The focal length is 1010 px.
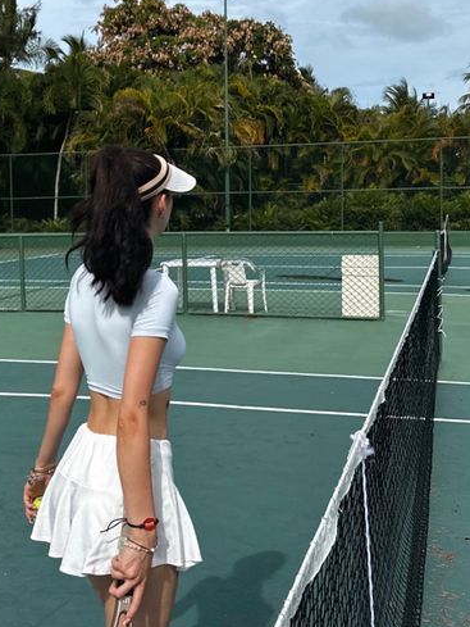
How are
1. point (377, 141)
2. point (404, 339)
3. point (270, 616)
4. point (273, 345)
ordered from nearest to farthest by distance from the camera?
point (270, 616) → point (404, 339) → point (273, 345) → point (377, 141)

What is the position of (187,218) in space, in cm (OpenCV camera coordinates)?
(-147, -294, 3101)

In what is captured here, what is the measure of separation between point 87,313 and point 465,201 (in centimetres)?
2648

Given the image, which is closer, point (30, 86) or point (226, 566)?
point (226, 566)

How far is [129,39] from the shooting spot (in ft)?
149

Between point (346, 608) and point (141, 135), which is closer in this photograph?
point (346, 608)

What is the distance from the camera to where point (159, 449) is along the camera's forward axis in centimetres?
260

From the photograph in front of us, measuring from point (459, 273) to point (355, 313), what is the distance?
7.63 m

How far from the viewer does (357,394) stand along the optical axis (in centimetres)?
867

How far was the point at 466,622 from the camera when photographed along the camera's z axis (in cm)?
423

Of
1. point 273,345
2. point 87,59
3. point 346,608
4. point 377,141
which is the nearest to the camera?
point 346,608

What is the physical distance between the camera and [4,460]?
21.4 ft

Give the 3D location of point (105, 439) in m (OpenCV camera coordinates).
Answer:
(-0.33, 0.32, 2.57)

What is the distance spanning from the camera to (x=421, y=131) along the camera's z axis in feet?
107

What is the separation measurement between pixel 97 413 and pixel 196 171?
28625 mm

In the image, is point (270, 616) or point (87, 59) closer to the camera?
point (270, 616)

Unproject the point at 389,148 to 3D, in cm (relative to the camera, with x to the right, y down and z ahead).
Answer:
(456, -488, 2966)

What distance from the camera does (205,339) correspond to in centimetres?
1194

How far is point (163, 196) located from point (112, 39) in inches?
1806

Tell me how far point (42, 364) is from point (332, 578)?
25.3 ft

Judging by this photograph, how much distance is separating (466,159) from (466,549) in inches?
967

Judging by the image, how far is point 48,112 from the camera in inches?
1272

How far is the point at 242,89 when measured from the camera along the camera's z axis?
1325 inches
